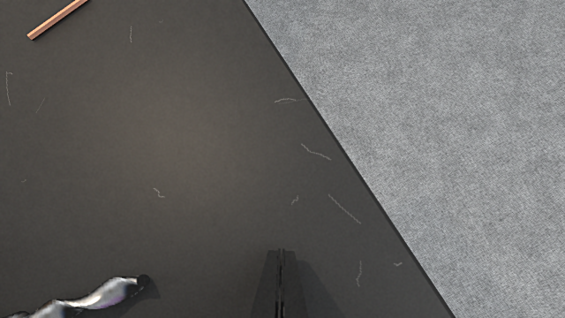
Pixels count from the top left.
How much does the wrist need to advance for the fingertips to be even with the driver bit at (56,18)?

11.0 centimetres

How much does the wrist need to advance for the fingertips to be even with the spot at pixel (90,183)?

4.0 centimetres

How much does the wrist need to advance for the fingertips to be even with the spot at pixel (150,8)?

10.6 centimetres

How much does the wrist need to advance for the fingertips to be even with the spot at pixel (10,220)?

3.3 centimetres

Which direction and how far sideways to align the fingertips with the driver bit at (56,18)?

left: 14.7 centimetres

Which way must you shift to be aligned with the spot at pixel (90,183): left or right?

left

